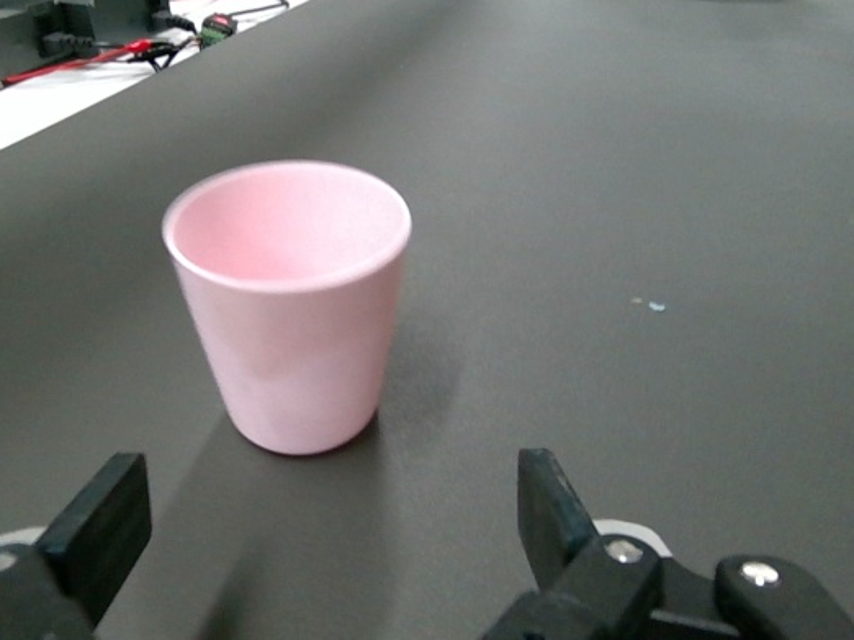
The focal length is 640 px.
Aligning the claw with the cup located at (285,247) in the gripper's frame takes 24 mm left and 58 mm up.
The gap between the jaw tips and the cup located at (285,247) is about 101 mm.
